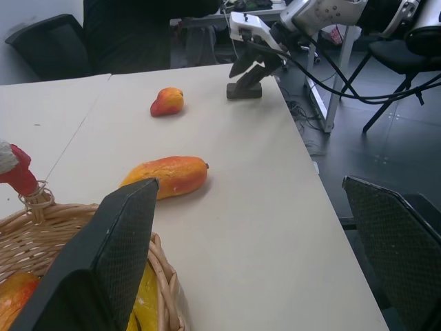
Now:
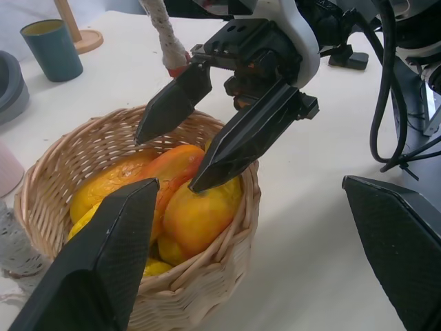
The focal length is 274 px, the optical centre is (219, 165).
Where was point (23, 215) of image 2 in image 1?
out of view
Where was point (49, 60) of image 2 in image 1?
out of view
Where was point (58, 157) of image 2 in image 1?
out of view
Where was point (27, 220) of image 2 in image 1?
out of view
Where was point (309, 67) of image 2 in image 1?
moved
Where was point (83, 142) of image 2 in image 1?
out of view
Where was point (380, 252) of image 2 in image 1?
on the gripper
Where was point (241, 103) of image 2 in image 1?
hidden
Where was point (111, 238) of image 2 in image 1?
on the gripper
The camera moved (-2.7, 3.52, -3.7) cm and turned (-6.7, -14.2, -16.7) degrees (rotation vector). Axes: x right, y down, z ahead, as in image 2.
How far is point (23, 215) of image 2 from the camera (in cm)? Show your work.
Match in image 1: out of view, so can't triangulate
Depth: about 20.1 cm
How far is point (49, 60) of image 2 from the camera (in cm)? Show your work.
Match in image 1: out of view, so can't triangulate
Depth: about 54.8 cm
